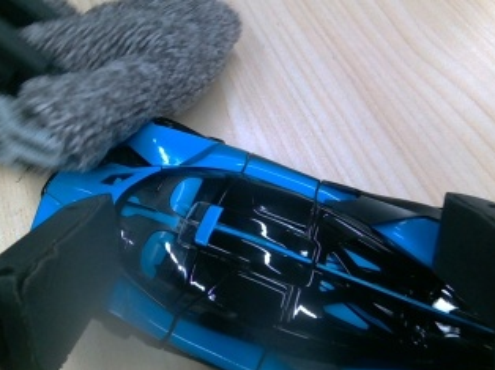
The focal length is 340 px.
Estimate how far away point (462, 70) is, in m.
0.162
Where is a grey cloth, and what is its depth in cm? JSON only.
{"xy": [141, 51], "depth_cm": 12.6}
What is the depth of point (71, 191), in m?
0.112
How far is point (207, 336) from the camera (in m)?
0.088
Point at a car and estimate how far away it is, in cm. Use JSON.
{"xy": [276, 259], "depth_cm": 8.5}
